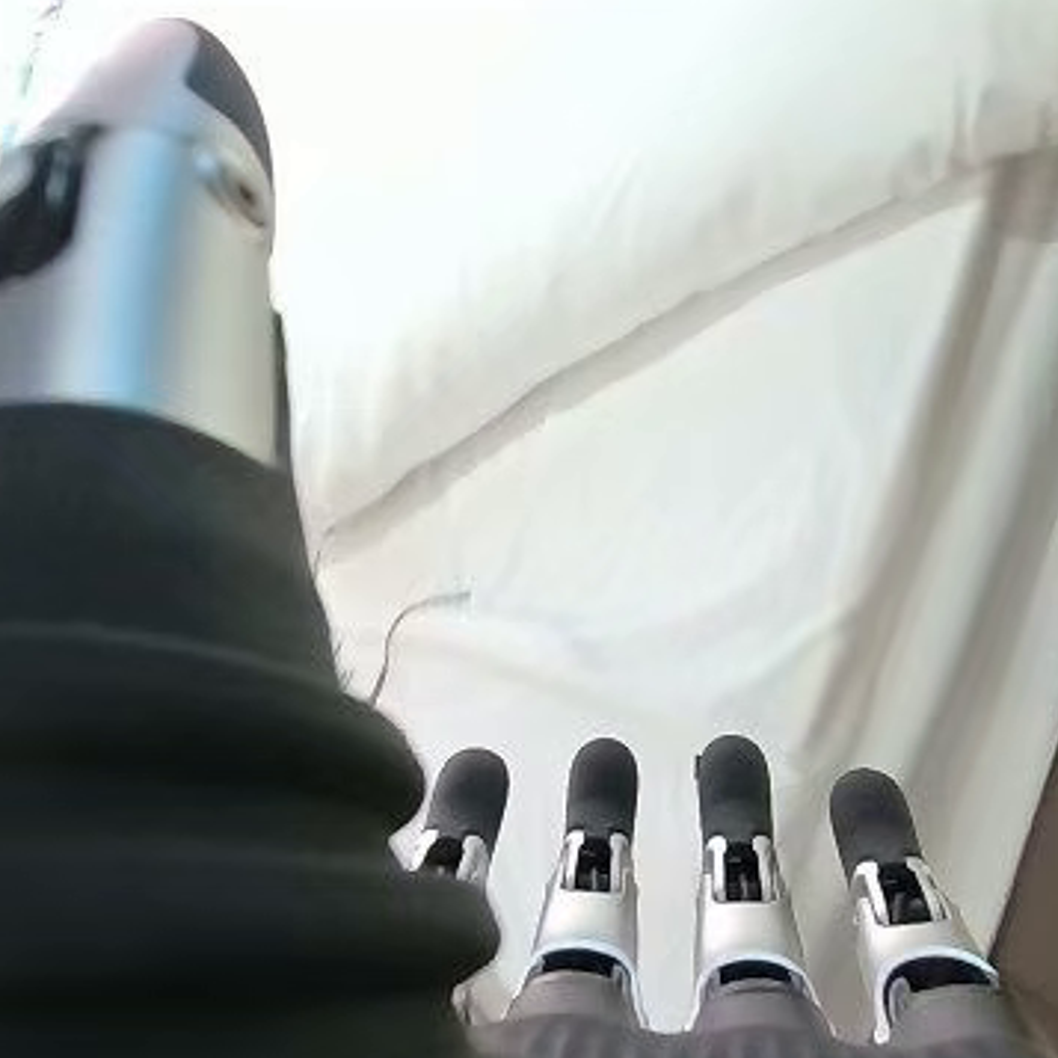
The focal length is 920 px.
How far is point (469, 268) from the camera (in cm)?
69.6
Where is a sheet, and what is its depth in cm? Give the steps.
Pixel: (816, 523)
Opposite edges: (749, 292), (1015, 855)
Size in the image = √((1015 − 749)² + (855 − 292)²) = 623 px
True size ≈ 35.4 cm
Depth = focal length × true size / size in the image = 920 × 35.4 / 623 = 52.3 cm
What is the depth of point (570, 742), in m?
0.597
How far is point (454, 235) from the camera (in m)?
0.729
